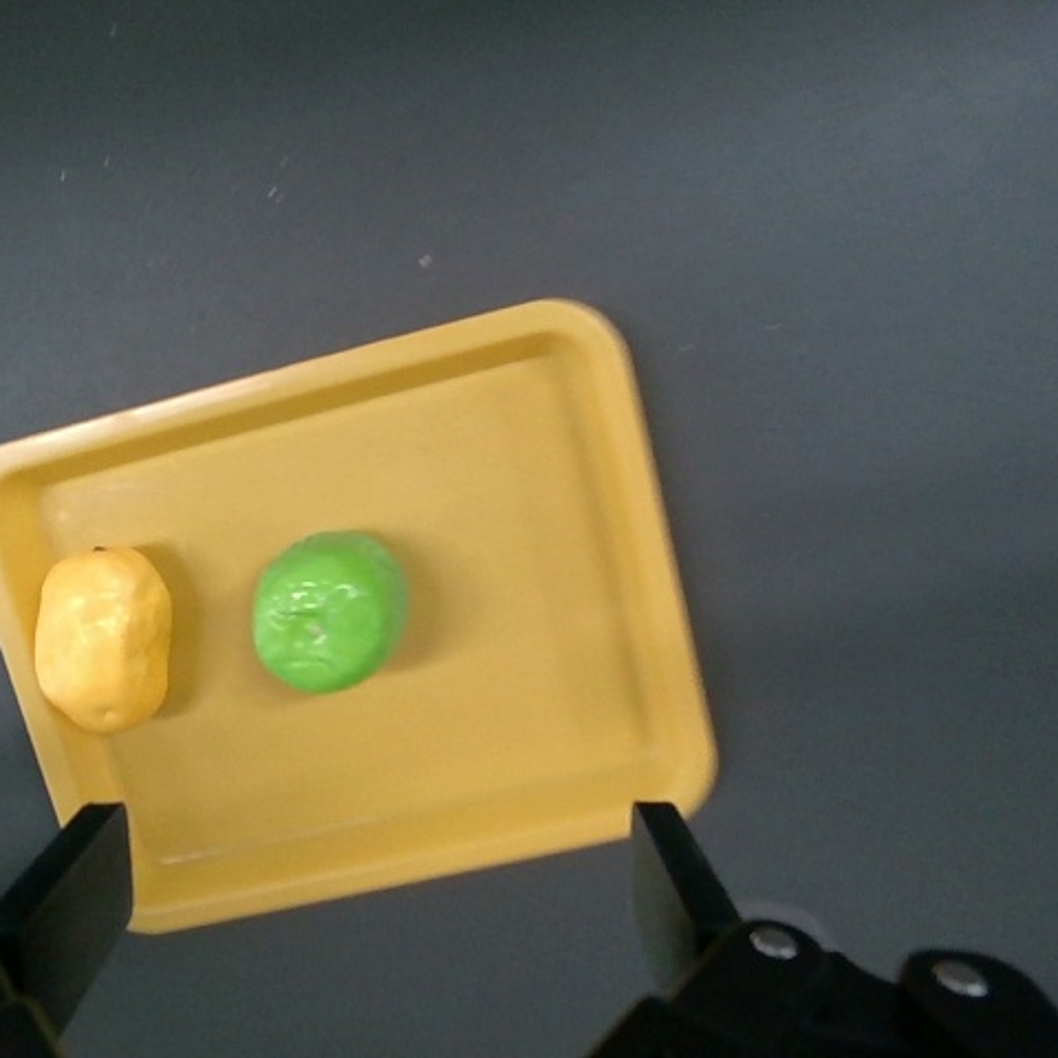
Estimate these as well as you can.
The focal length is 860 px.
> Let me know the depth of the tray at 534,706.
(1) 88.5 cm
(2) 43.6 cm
2
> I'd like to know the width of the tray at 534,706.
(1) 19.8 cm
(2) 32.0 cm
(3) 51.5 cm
2
